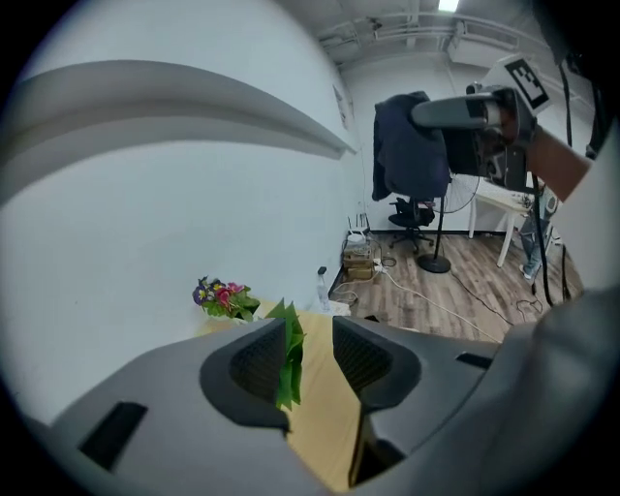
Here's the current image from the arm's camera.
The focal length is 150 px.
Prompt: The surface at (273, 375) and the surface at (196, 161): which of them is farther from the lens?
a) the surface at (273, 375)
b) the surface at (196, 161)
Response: b)

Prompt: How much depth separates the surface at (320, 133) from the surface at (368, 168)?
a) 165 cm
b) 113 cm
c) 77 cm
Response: b)

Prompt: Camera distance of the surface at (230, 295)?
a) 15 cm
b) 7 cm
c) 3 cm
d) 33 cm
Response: d)

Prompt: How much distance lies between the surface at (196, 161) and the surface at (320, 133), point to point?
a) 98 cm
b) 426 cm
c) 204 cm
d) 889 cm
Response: a)

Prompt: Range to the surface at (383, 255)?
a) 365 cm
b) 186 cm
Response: b)

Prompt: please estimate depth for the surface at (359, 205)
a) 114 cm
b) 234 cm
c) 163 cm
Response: b)

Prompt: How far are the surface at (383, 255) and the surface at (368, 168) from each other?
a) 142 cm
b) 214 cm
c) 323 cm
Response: a)

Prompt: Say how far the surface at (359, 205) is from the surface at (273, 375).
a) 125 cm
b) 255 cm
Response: b)

